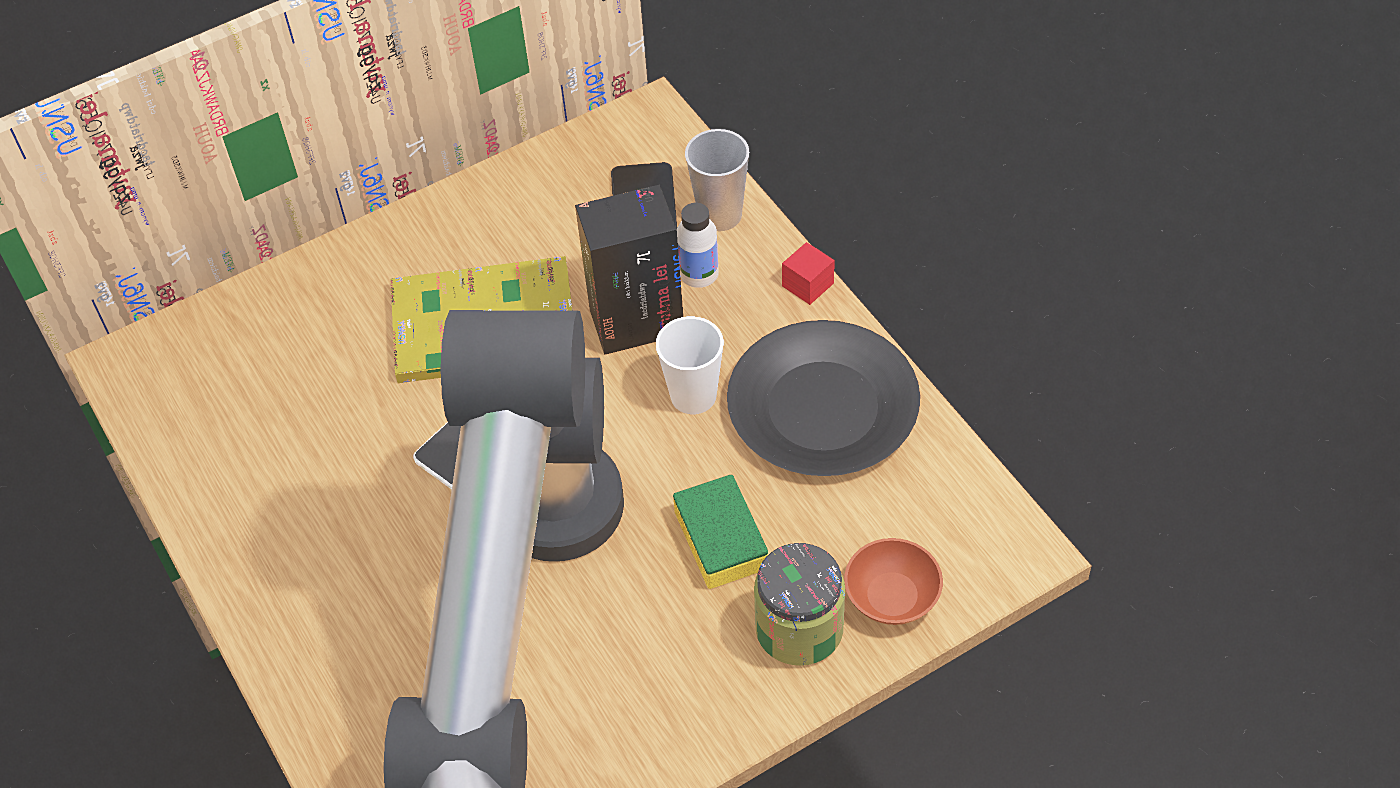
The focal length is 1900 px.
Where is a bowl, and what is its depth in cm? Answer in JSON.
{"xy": [893, 581], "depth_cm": 186.5}
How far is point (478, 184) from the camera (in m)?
2.205
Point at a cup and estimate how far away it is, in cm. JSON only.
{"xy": [719, 174], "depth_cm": 206.0}
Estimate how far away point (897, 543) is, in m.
1.862
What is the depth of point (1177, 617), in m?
2.729
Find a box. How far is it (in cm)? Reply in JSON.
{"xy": [630, 266], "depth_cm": 194.7}
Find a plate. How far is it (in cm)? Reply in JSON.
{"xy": [823, 398], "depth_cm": 199.9}
